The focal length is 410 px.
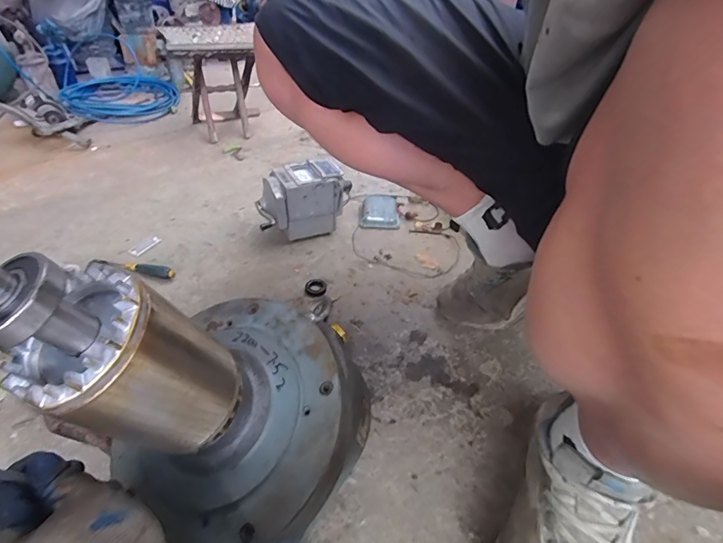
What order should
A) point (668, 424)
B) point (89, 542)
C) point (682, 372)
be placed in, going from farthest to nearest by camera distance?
1. point (89, 542)
2. point (668, 424)
3. point (682, 372)

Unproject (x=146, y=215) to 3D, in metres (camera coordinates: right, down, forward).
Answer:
(-0.504, -0.131, 0.918)

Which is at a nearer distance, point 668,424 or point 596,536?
point 668,424

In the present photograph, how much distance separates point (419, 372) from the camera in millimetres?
626

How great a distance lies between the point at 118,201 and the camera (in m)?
0.959

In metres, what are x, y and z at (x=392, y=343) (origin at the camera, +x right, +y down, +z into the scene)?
(0.048, 0.115, 0.668)

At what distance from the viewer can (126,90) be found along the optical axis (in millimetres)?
1511

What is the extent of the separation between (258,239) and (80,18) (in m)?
1.425

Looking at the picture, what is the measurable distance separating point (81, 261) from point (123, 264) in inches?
3.64

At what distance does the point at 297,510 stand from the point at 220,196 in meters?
0.846

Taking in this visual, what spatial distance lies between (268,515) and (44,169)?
123.1cm

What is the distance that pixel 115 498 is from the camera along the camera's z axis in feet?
0.783

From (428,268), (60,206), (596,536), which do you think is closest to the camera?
(596,536)

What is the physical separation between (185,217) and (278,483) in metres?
0.758

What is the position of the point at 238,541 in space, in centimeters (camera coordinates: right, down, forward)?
(-9.1, 19.7, 29.3)

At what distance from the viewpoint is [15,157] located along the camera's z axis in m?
1.134

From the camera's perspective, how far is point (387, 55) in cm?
43.7

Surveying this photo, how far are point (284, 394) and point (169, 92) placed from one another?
5.237 ft

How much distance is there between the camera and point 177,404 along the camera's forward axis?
0.826 feet

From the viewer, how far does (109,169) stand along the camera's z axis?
1.091 m

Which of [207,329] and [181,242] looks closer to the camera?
[207,329]

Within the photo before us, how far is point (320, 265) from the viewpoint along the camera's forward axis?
80.6cm

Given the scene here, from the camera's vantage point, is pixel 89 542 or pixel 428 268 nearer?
pixel 89 542
